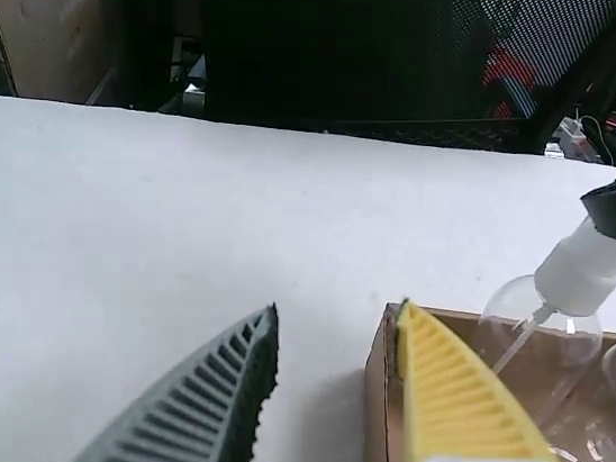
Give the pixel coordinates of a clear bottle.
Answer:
(544,326)

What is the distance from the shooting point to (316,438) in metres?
0.239

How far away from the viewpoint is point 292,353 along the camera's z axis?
0.266 metres

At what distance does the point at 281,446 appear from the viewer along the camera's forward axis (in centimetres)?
23.4

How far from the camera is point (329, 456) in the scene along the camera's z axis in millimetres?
234

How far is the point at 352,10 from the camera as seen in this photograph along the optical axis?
514mm

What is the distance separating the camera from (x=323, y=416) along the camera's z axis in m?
0.247

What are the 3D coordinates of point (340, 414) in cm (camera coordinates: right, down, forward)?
(1.5, 8.8, 24.9)

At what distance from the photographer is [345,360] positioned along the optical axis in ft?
0.881

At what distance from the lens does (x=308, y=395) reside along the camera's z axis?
0.830 ft
